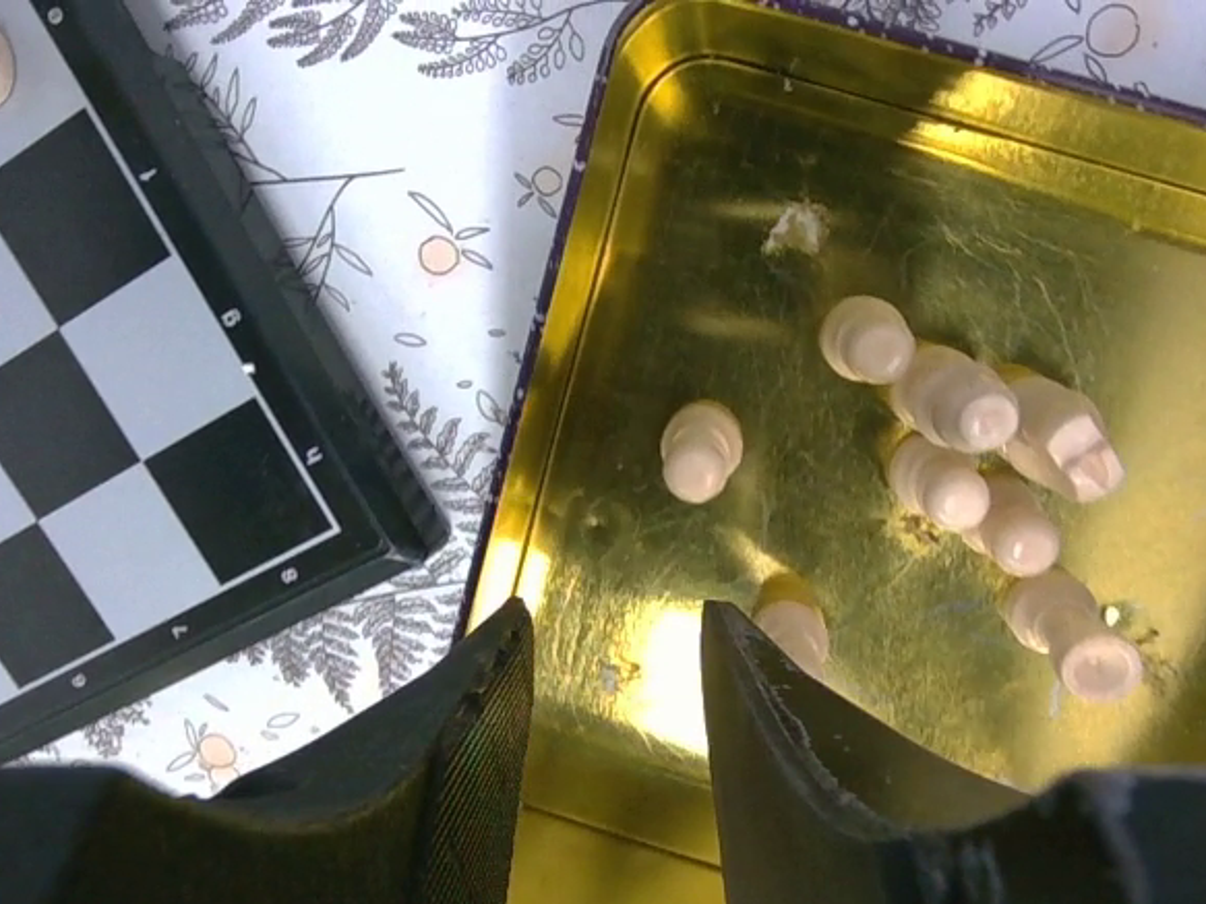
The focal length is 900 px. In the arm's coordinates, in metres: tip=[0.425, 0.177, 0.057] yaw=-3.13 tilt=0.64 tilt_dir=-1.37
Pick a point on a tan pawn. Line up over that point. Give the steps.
Tan pawn: pixel (1056, 621)
Spot straight below the gripper: (650, 538)
Offset right in the image ≈ 0.079 m
Offset up in the image ≈ -0.008 m
Image right, in the arm's axes = (cos(yaw), sin(yaw)) = (cos(-3.13), sin(-3.13)) = (-1.000, -0.012)
Image up, in the arm's axes = (-sin(yaw), cos(yaw)) = (0.012, -1.000)
Move = offset right × image right + offset up × image up = 0.079 × (-1.000, -0.012) + (-0.008) × (0.012, -1.000) = (-0.079, 0.007) m
Goal = tip + move = (0.425, 0.177) + (-0.079, 0.007) = (0.346, 0.184) m
Length of the move = √((-0.079)² + 0.007²) = 0.079 m
Lined up before the move (within 0.02 m)? 0.079 ≥ 0.02, so no
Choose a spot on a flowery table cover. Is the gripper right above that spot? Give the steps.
Flowery table cover: pixel (398, 104)
Spot straight below the gripper: (650, 538)
Offset right in the image ≈ -0.052 m
Offset up in the image ≈ 0.090 m
Image right, in the arm's axes = (cos(yaw), sin(yaw)) = (cos(-3.13), sin(-3.13)) = (-1.000, -0.012)
Image up, in the arm's axes = (-sin(yaw), cos(yaw)) = (0.012, -1.000)
Move = offset right × image right + offset up × image up = -0.052 × (-1.000, -0.012) + 0.090 × (0.012, -1.000) = (0.053, -0.089) m
Goal = tip + move = (0.425, 0.177) + (0.053, -0.089) = (0.478, 0.088) m
Length of the move = √(0.053² + (-0.089)²) = 0.104 m
Lined up (within 0.02 m)? 0.104 ≥ 0.02, so no
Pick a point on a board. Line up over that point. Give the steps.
Board: pixel (75, 476)
Spot straight below the gripper: (650, 538)
Offset right in the image ≈ -0.125 m
Offset up in the image ≈ 0.014 m
Image right, in the arm's axes = (cos(yaw), sin(yaw)) = (cos(-3.13), sin(-3.13)) = (-1.000, -0.012)
Image up, in the arm's axes = (-sin(yaw), cos(yaw)) = (0.012, -1.000)
Move = offset right × image right + offset up × image up = -0.125 × (-1.000, -0.012) + 0.014 × (0.012, -1.000) = (0.125, -0.013) m
Goal = tip + move = (0.425, 0.177) + (0.125, -0.013) = (0.550, 0.164) m
Length of the move = √(0.125² + (-0.013)²) = 0.126 m
Lined up before the move (within 0.02 m)? 0.126 ≥ 0.02, so no
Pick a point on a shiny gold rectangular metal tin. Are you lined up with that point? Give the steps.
Shiny gold rectangular metal tin: pixel (1099, 243)
Spot straight below the gripper: (650, 538)
Offset right in the image ≈ 0.085 m
Offset up in the image ≈ 0.062 m
Image right, in the arm's axes = (cos(yaw), sin(yaw)) = (cos(-3.13), sin(-3.13)) = (-1.000, -0.012)
Image up, in the arm's axes = (-sin(yaw), cos(yaw)) = (0.012, -1.000)
Move = offset right × image right + offset up × image up = 0.085 × (-1.000, -0.012) + 0.062 × (0.012, -1.000) = (-0.084, -0.063) m
Goal = tip + move = (0.425, 0.177) + (-0.084, -0.063) = (0.341, 0.114) m
Length of the move = √((-0.084)² + (-0.063)²) = 0.105 m
Lined up (within 0.02 m)? 0.105 ≥ 0.02, so no
